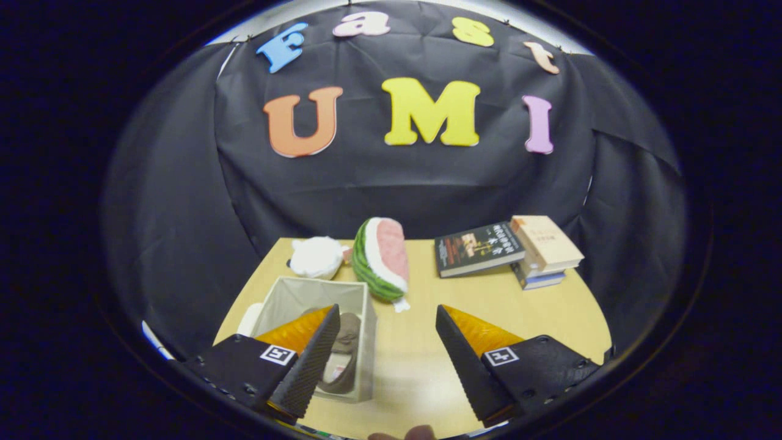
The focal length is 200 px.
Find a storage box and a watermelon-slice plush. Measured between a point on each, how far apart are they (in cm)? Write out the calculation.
Storage box: at (297, 294), depth ≈ 37.6 cm
Watermelon-slice plush: at (379, 257), depth ≈ 46.6 cm
Gap in the image plane ≈ 20.2 cm
Depth gap = 46.6 − 37.6 = 9.0 cm
Straight-line distance = √(gap in the image plane² + depth gap²) = √(20.2² + 9.0²) = 22.1 cm
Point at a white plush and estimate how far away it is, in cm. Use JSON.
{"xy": [316, 260], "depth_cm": 49.7}
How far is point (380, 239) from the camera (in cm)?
51.3
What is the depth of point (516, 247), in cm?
48.2
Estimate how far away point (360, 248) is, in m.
0.49
